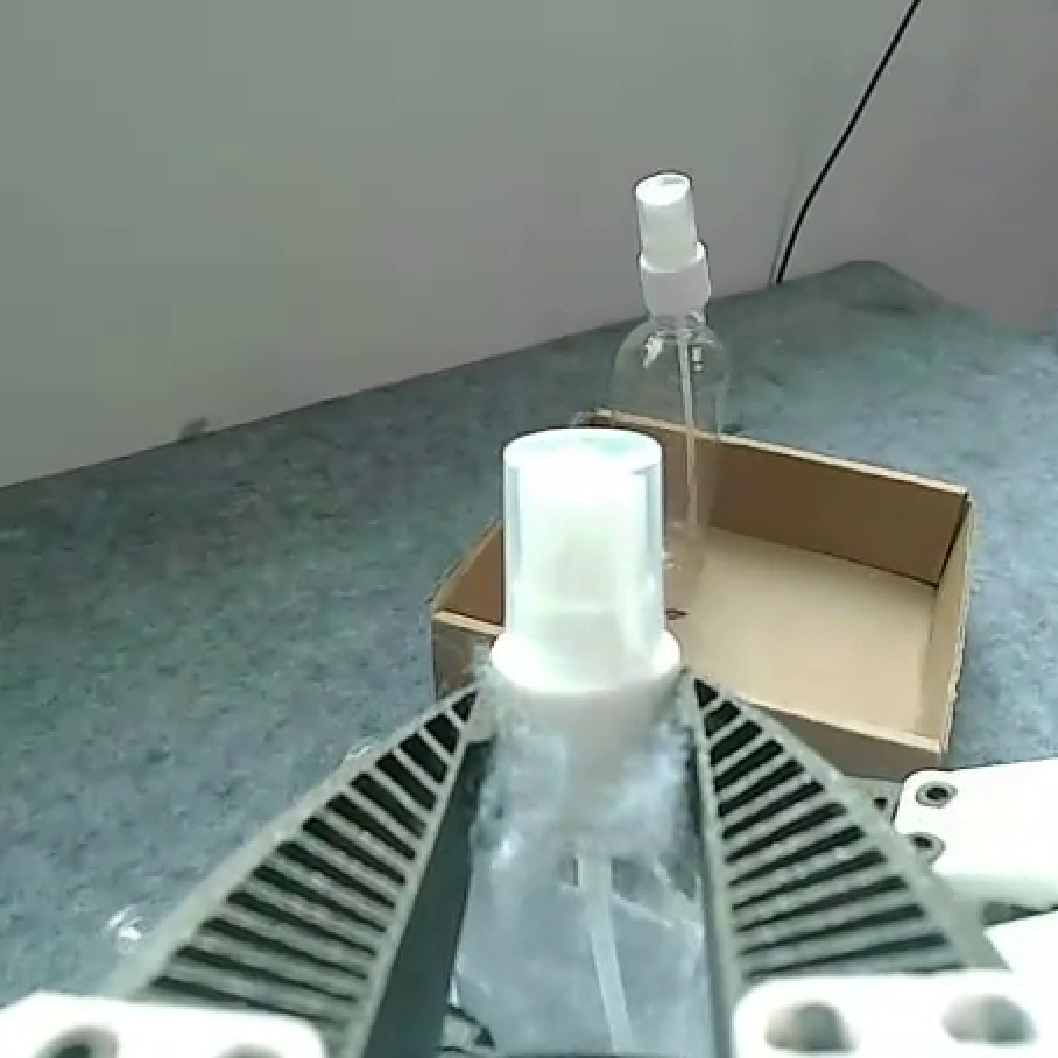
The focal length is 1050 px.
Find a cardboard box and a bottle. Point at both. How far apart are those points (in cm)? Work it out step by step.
Cardboard box: pixel (833, 604), depth ≈ 40.4 cm
Bottle: pixel (672, 371), depth ≈ 37.7 cm
Offset across the image ≈ 10.7 cm
Depth offset = 40.4 - 37.7 = 2.7 cm
Straight-line distance = √(offset across the image² + depth offset²) = √(10.7² + 2.7²) = 11.0 cm
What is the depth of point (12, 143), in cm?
39.3
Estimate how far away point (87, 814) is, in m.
0.306
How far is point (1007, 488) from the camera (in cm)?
48.7
